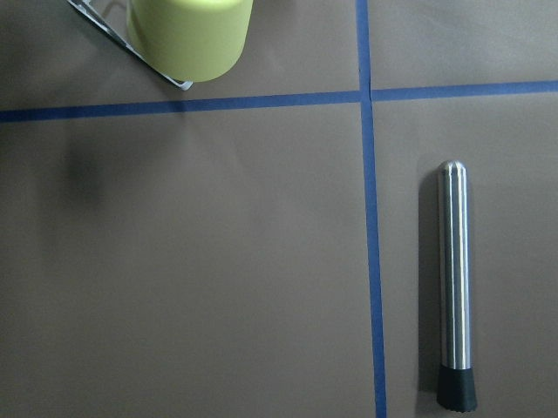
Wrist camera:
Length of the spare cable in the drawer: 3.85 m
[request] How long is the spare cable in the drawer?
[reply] The spare cable in the drawer is 3.85 m long.
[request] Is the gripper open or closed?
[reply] It isn't possible to tell from this photo.
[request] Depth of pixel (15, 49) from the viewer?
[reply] 13.3 inches.
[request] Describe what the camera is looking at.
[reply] The camera looks down on a flat, greyish surface. A shiny metal rod with a black end lies on the right. At the top left, a rounded yellow-green object and a thin metal piece are partly in view.
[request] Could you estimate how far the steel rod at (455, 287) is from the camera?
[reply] 13.5 inches.
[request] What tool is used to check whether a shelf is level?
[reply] A spirit level
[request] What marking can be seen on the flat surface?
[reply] Blue lines that cross each other
